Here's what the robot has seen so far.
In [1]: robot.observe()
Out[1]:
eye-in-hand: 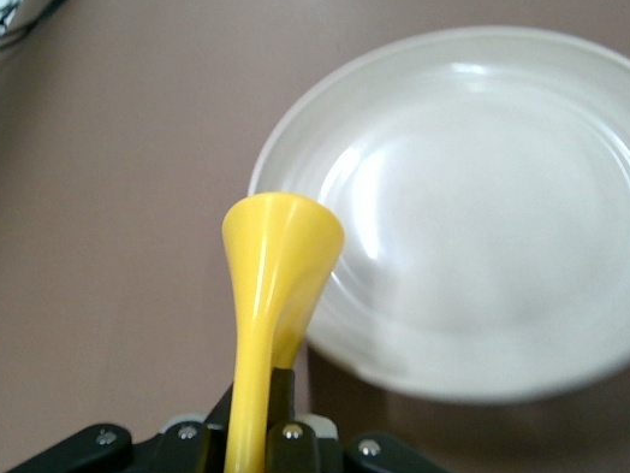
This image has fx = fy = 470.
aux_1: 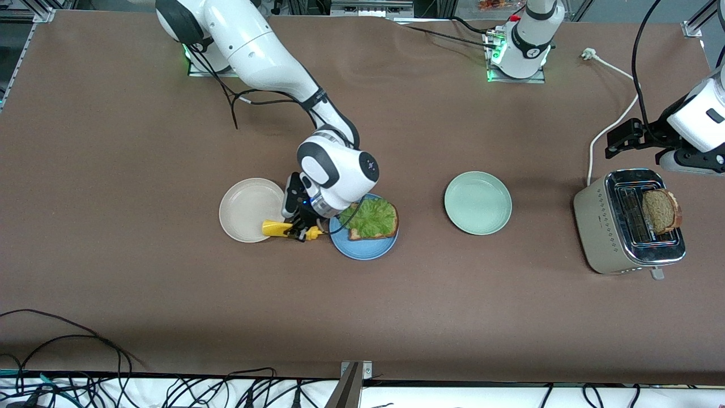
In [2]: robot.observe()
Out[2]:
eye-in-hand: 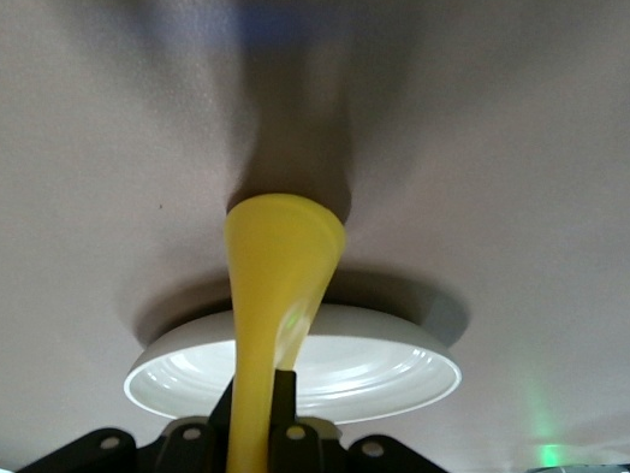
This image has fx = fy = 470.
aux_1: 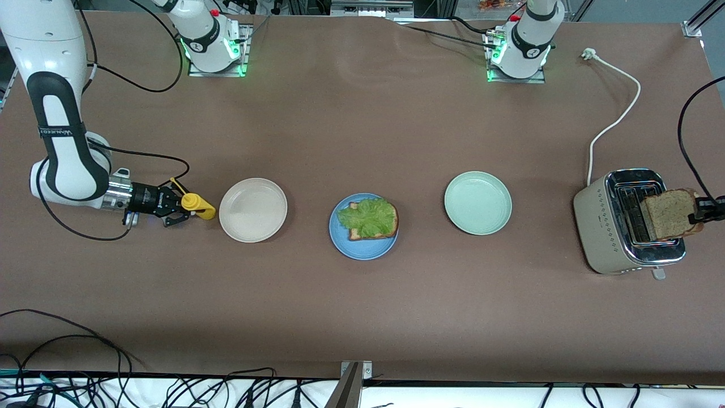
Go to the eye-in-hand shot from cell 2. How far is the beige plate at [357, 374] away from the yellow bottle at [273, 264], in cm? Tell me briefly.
20.8 centimetres
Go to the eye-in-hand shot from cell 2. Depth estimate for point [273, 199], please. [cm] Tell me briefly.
The depth is 15.5 centimetres.
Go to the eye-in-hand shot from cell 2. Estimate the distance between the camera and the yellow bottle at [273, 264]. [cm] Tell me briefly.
14.5 centimetres.
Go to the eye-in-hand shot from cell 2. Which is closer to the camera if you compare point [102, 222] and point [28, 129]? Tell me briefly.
Looks like point [28, 129].
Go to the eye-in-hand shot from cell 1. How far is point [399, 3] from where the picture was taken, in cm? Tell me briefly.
About 32.1 centimetres from the camera.
